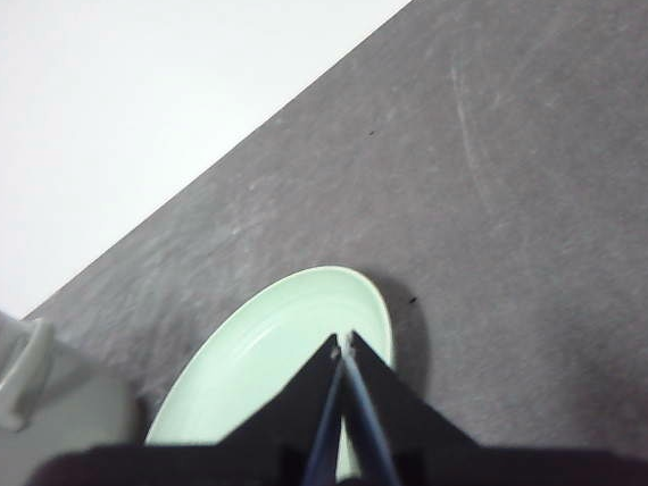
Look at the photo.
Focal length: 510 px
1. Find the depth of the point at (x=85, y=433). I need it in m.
Maybe 0.341 meters.
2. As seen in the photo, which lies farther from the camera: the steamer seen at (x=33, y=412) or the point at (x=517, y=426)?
Looks like the steamer seen at (x=33, y=412).
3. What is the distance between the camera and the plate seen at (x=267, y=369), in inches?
It's about 13.8 inches away.
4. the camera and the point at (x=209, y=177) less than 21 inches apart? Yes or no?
no
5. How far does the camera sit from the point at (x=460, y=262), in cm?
29.9 centimeters, roughly.
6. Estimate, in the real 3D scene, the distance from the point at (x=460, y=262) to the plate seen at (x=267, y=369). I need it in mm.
Estimated: 150 millimeters.
